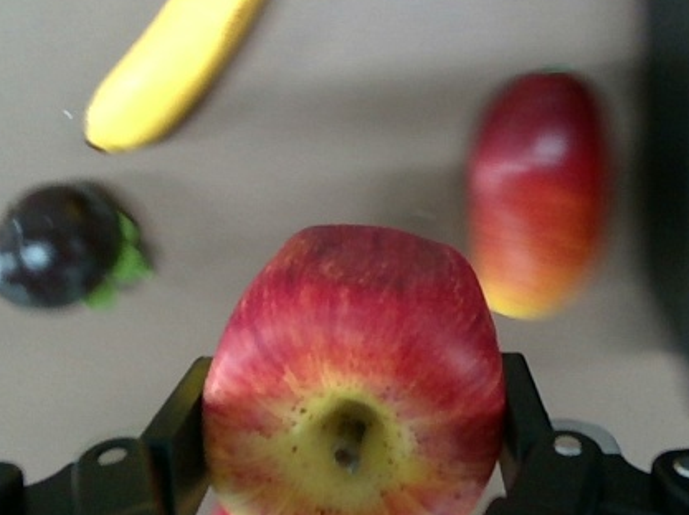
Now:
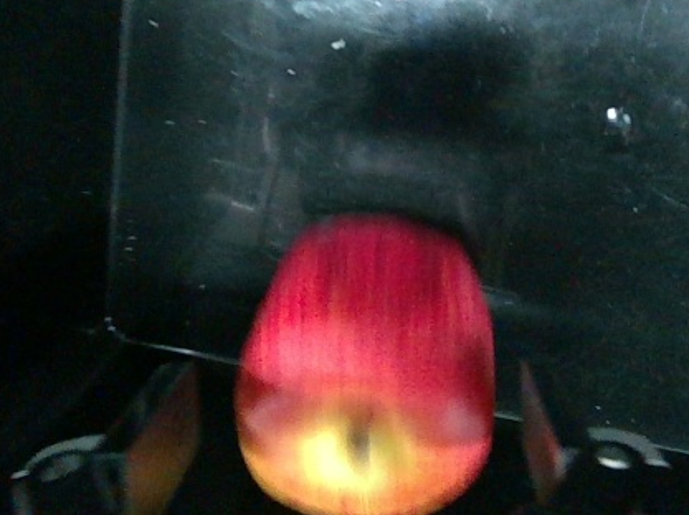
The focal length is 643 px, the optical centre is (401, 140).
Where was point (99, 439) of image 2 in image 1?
on the gripper
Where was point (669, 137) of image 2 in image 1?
out of view
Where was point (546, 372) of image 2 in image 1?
on the gripper
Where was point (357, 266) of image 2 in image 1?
moved
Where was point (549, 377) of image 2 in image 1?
on the gripper
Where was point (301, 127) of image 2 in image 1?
out of view
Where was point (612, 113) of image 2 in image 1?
out of view
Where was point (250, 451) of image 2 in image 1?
moved
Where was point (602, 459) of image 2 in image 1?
on the gripper
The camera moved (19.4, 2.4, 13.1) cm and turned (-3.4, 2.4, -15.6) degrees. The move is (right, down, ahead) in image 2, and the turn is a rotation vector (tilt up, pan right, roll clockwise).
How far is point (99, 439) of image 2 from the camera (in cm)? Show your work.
Same point in image 1: it moves with the camera, so can't triangulate
Depth ≈ 11.9 cm
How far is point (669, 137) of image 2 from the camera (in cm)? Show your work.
Same point in image 1: out of view, so can't triangulate
Depth ≈ 19.0 cm
